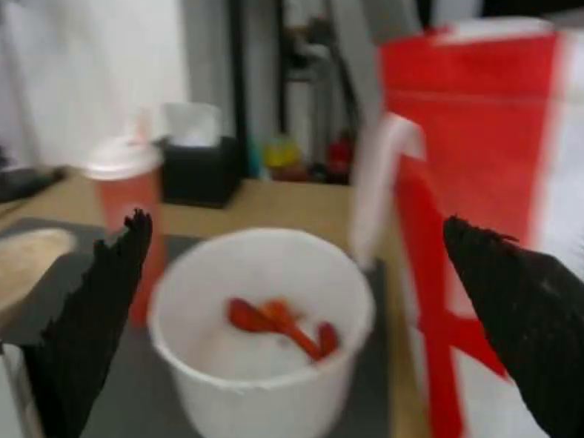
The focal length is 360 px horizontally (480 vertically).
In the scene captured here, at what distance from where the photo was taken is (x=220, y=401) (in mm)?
306

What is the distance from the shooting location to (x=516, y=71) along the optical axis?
0.693 ft

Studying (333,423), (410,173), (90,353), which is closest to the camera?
(90,353)

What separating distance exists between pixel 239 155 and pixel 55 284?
0.791 meters

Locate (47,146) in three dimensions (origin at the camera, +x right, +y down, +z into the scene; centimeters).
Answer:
(-74.5, -16.6, 105.5)

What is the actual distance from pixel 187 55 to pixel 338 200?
46.8 cm

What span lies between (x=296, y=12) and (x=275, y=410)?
2568 millimetres

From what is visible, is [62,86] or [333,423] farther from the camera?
[62,86]

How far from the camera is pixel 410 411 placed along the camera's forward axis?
1.290ft

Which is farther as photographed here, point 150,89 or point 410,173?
point 150,89

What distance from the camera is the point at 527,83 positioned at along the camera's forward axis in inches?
8.20

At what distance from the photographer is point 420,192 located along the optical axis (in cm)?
28.9

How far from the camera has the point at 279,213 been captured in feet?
2.515

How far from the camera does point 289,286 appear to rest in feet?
1.628

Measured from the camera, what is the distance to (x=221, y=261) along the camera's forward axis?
1.567 feet

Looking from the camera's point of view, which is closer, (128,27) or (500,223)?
(500,223)

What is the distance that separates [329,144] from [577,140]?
2.776 meters

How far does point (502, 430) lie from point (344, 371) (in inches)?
5.11

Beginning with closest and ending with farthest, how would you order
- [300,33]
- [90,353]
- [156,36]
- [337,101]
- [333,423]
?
1. [90,353]
2. [333,423]
3. [156,36]
4. [300,33]
5. [337,101]

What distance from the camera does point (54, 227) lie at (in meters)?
0.706

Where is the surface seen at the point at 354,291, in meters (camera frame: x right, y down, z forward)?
(0.070, 0.061, 0.408)

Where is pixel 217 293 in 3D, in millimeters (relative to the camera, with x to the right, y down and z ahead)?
(-100, 75, 477)

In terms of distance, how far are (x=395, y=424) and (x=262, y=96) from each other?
3.540ft
